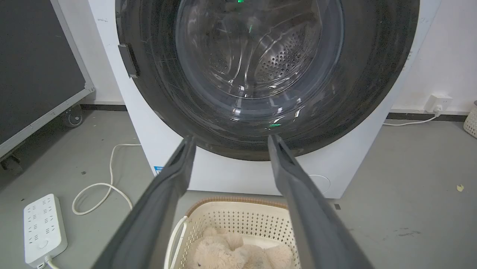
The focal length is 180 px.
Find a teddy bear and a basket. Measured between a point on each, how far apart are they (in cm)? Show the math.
Teddy bear: pixel (214, 256), depth ≈ 36.8 cm
Basket: pixel (254, 218), depth ≈ 47.3 cm
Gap in the image plane ≈ 9.6 cm
Depth gap = 47.3 - 36.8 = 10.5 cm
Straight-line distance = √(gap in the image plane² + depth gap²) = √(9.6² + 10.5²) = 14.2 cm
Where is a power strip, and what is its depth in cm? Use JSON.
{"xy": [45, 235], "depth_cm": 49.8}
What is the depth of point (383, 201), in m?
0.602
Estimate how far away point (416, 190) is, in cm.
62.7
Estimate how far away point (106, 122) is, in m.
1.025
